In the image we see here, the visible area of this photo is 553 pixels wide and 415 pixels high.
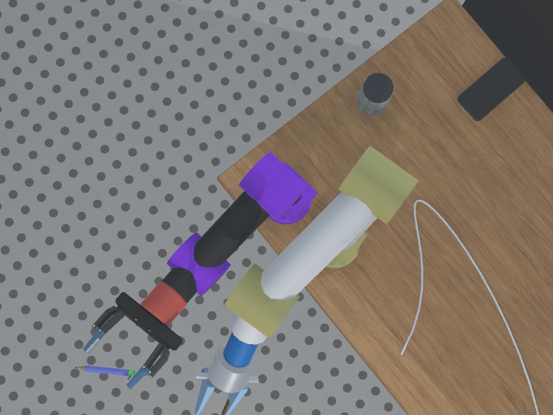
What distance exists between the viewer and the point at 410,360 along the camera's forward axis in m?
2.41

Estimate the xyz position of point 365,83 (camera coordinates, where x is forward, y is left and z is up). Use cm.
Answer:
(237.3, -18.2, 25.4)

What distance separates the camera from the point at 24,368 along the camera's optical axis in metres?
3.23

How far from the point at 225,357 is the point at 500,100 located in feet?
3.12

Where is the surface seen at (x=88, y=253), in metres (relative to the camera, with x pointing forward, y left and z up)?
(3.290, 0.535, -0.132)

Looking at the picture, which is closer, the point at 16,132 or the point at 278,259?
the point at 278,259

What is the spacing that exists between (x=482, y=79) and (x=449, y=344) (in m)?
0.57

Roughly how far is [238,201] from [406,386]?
0.63 metres

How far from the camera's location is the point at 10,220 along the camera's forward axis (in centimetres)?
329.5

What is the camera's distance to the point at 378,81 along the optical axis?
7.790 feet

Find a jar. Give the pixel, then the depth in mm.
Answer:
(374, 94), 2370 mm

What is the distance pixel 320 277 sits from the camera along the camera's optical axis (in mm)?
2424

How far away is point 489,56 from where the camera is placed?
2.52 meters

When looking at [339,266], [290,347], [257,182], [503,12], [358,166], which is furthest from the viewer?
[290,347]

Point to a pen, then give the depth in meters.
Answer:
[106,370], 2.087 meters

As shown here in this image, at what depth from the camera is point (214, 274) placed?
2.12 m

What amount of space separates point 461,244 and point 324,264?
2.462 ft

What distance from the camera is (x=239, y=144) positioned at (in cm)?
336.0

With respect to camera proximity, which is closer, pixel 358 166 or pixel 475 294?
pixel 358 166
